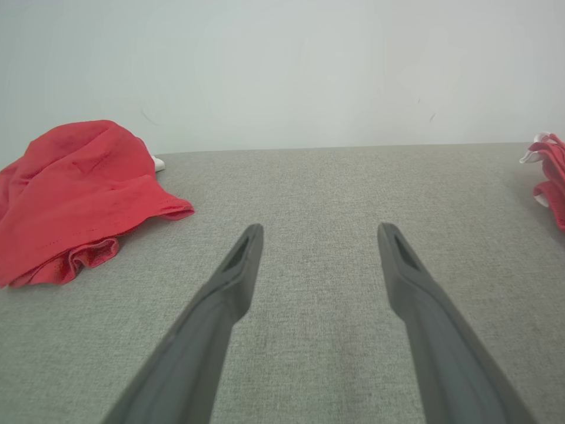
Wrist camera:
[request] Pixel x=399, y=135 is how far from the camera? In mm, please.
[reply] 584 mm
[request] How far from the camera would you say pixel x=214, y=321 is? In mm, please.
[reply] 72 mm
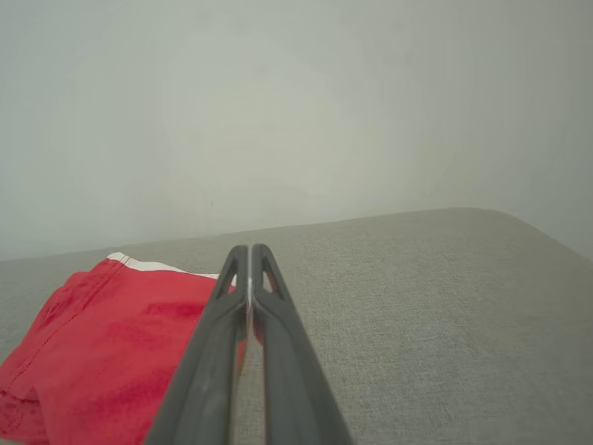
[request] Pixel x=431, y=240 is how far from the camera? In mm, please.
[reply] 381 mm
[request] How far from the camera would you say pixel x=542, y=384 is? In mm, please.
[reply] 199 mm
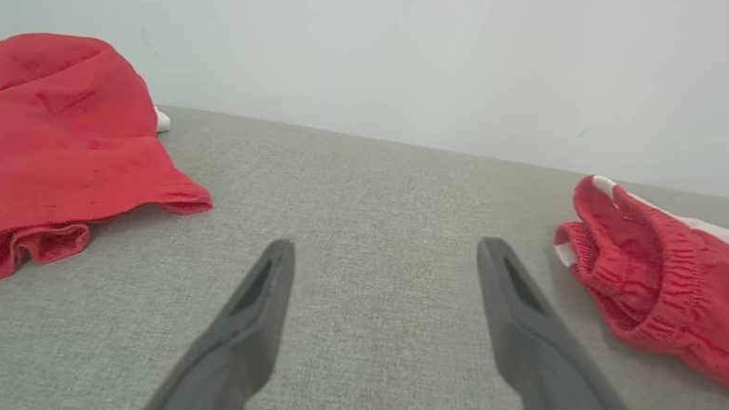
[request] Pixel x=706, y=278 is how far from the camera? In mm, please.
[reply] 217 mm
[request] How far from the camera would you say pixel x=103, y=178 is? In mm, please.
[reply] 265 mm
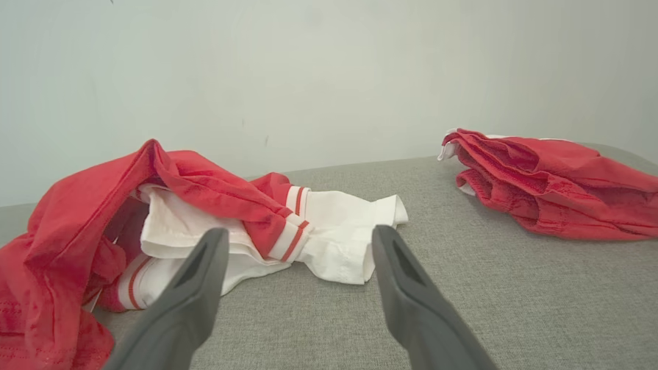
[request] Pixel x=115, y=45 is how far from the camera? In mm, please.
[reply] 568 mm
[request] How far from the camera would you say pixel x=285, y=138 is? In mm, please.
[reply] 621 mm
